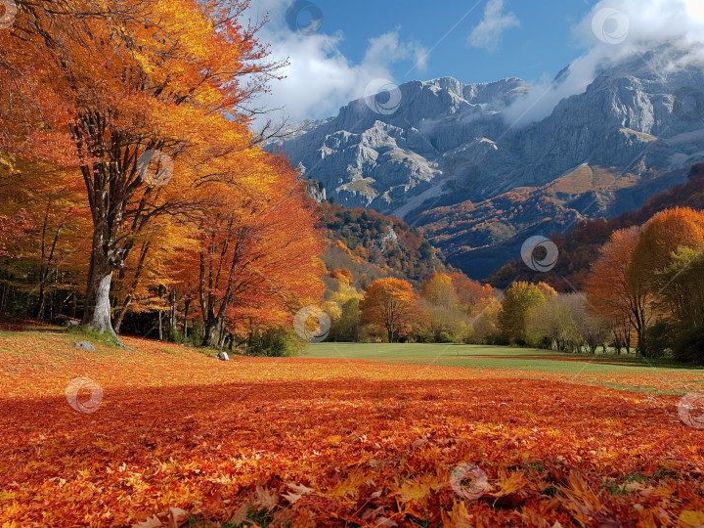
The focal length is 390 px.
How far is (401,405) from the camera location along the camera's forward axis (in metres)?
5.90

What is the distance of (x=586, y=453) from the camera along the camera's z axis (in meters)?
3.12

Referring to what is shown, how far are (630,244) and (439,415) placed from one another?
3839 cm

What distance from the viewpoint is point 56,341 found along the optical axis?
40.6 feet

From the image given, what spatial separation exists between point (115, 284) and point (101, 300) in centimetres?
644

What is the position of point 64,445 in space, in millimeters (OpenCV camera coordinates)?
(-2929, 1850, 4121)

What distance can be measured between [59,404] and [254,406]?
3.23 metres

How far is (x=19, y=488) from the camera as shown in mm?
2904

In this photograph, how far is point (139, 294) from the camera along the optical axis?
19597mm

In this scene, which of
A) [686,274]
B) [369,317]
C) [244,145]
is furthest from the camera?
[369,317]

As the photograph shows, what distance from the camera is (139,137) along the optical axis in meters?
12.2

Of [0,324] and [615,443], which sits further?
[0,324]

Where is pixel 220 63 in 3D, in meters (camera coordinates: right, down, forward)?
(-4.20, -6.44, 12.77)

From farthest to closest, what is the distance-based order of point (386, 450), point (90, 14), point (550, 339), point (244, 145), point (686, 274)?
point (550, 339) > point (686, 274) > point (244, 145) > point (90, 14) > point (386, 450)

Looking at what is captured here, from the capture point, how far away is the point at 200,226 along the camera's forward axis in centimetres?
1600

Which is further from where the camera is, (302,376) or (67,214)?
(67,214)

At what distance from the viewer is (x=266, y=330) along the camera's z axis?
27.3m

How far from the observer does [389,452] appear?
10.7ft

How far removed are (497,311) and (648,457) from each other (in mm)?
65503

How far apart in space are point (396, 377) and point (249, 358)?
484 inches

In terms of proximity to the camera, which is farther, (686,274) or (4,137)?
(686,274)

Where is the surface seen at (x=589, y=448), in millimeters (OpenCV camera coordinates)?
(2039, 1584, 3288)

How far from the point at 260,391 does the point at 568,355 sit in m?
34.0
